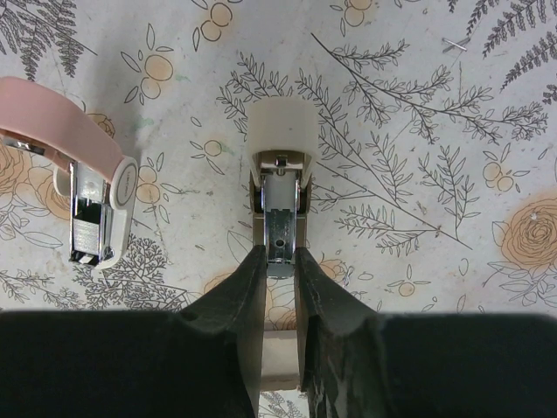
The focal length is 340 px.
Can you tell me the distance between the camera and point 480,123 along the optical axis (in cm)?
16.4

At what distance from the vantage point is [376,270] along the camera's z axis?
19.0 centimetres

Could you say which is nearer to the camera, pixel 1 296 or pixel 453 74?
pixel 453 74

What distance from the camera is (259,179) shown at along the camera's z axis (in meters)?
0.146

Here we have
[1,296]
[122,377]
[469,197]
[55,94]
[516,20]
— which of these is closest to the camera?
[122,377]

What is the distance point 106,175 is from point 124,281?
77 mm

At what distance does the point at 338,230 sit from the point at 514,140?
0.319 ft

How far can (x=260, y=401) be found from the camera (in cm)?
22.2

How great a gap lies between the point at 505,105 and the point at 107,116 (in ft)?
0.625

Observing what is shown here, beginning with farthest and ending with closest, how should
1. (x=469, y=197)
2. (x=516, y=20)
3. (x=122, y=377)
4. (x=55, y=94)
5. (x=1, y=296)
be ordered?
(x=1, y=296), (x=469, y=197), (x=516, y=20), (x=55, y=94), (x=122, y=377)

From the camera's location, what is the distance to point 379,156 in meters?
0.169

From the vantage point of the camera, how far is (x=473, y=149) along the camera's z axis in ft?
0.551

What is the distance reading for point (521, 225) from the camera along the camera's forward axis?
0.181 metres

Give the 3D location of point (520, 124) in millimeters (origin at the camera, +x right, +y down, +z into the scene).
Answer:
(118, -41, 164)

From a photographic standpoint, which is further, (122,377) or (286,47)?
(286,47)

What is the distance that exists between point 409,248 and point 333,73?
0.328ft

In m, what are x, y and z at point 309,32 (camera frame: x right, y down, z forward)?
(0.014, -0.078, 0.152)

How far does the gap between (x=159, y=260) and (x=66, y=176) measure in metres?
0.063

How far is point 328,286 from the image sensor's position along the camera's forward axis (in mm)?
98

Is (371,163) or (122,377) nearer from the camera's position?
(122,377)

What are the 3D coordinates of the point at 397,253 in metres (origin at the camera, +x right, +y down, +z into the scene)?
(0.065, 0.024, 0.187)

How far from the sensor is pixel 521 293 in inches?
7.65

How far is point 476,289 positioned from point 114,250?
0.202m
